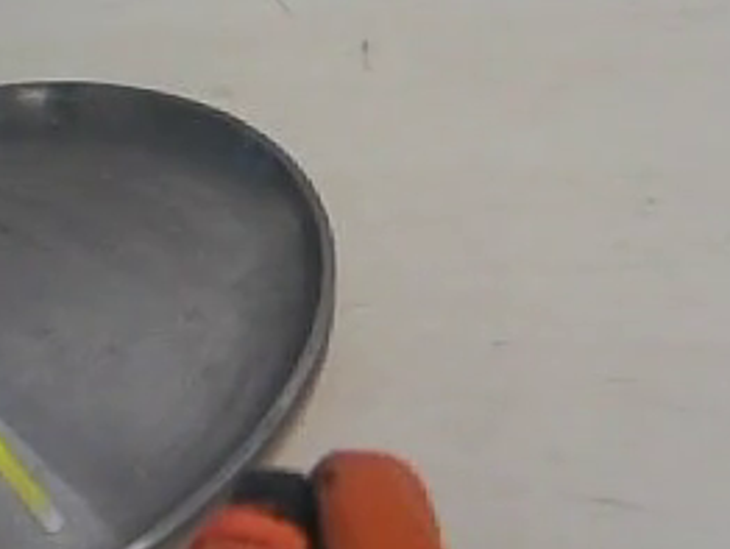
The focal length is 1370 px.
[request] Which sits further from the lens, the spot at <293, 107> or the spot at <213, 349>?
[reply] the spot at <293, 107>
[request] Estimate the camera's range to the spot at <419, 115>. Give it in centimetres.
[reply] 49.5 centimeters
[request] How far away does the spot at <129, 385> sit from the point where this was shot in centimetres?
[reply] 39.6 centimeters
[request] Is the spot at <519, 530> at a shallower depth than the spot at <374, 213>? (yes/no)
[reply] yes
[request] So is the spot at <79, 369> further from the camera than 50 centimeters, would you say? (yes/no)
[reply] no
